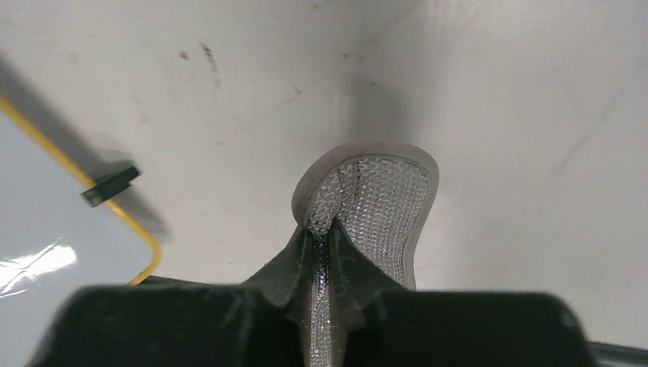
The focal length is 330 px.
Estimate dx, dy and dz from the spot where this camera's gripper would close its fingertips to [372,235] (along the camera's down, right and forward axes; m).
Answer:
(0.005, 0.024, 0.006)

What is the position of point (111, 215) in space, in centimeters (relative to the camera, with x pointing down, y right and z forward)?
(2.5, -18.5, 28.4)

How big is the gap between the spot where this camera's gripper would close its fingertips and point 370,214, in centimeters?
2.3

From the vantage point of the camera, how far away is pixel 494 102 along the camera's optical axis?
0.191 m

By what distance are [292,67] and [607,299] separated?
307mm

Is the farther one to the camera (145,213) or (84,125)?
(145,213)

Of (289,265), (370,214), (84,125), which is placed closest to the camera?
(289,265)

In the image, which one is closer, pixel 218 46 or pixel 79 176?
pixel 218 46

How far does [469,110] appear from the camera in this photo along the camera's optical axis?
0.197 meters

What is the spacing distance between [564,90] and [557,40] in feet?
0.094

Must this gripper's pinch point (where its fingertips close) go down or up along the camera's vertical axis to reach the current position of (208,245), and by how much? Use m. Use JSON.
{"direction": "down", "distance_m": 0.040}

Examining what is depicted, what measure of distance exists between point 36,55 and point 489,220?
0.341 metres

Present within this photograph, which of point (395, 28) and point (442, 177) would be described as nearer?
point (395, 28)

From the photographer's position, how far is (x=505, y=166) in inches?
8.41

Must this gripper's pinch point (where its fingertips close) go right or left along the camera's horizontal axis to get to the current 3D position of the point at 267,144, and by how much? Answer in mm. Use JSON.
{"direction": "left", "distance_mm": 40}

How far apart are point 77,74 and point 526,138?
0.303 meters

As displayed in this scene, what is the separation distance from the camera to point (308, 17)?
18.3 centimetres

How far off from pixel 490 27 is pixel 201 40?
16.6cm

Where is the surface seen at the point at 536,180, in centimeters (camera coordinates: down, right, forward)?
(-0.4, 13.9, 21.5)

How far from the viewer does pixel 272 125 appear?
229 millimetres

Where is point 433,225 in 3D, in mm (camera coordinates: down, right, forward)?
(30, 84, 255)

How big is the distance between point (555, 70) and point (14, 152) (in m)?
0.362

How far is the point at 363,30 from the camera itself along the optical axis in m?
0.182

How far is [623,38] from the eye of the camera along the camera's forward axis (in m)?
0.161

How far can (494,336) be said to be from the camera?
0.104 ft

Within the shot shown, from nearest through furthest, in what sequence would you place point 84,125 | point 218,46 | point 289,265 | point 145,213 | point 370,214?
1. point 289,265
2. point 370,214
3. point 218,46
4. point 84,125
5. point 145,213

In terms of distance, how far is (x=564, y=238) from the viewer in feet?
0.784
